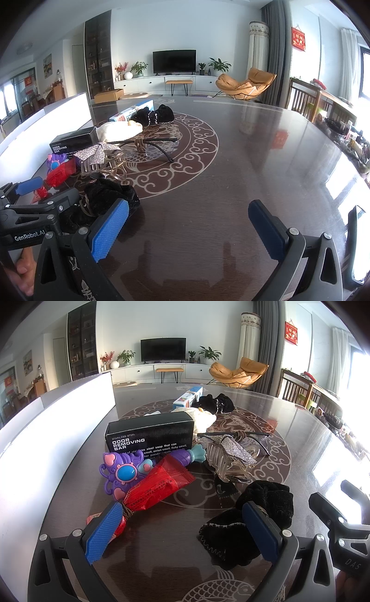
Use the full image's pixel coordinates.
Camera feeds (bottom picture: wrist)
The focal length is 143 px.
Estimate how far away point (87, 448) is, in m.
0.247
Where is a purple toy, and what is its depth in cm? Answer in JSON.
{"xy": [120, 472], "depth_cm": 15.9}
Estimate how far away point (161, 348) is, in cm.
222.7
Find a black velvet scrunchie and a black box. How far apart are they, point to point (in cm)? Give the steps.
Black velvet scrunchie: pixel (268, 497), depth: about 13.0 cm
Black box: pixel (150, 433), depth: about 18.1 cm
Offset across the image: about 15.4 cm
Depth offset = 18.1 - 13.0 = 5.1 cm
Distance = sqrt(offset across the image^2 + depth offset^2) = sqrt(15.4^2 + 5.1^2) = 16.2 cm
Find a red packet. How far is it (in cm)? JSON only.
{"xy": [159, 486], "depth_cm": 14.7}
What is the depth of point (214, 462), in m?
0.191
